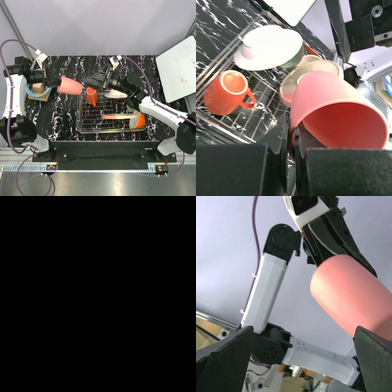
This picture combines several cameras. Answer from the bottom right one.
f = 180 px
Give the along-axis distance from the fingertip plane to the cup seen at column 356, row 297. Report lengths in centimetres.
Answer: About 4.3 cm
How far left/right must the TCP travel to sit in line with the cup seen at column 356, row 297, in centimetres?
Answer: Right 5.6 cm
